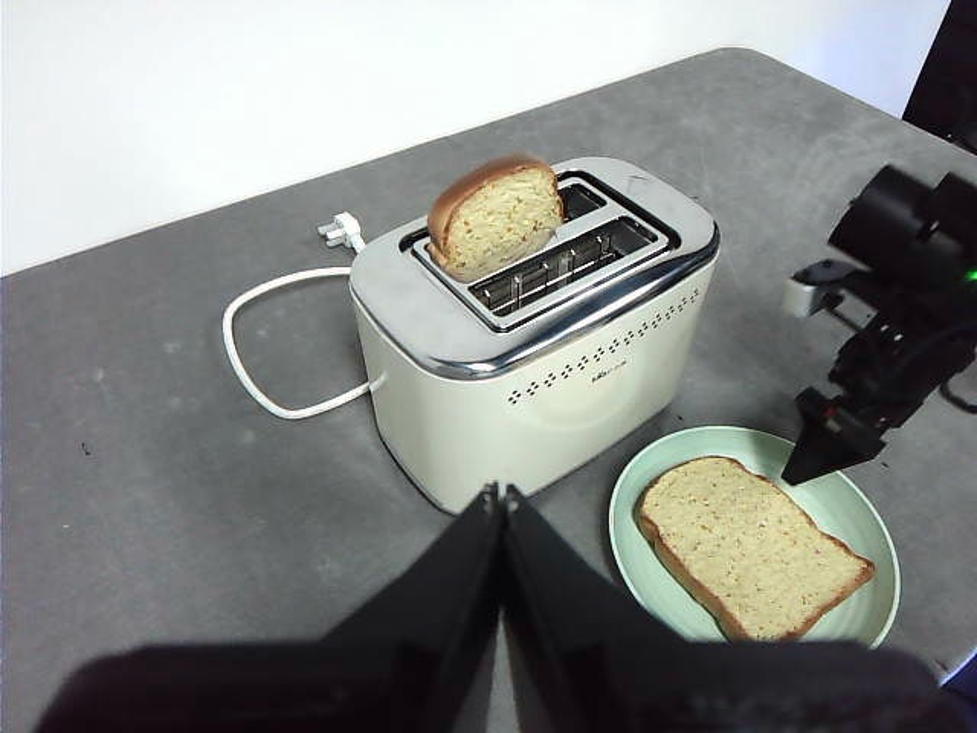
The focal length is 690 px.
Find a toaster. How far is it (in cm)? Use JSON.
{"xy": [507, 374], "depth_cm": 40.4}
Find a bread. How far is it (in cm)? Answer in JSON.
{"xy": [730, 535], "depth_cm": 49.7}
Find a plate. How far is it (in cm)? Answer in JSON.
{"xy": [832, 500], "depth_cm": 53.7}
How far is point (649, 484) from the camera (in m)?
0.527
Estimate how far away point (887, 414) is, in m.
0.459
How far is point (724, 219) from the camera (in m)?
0.802
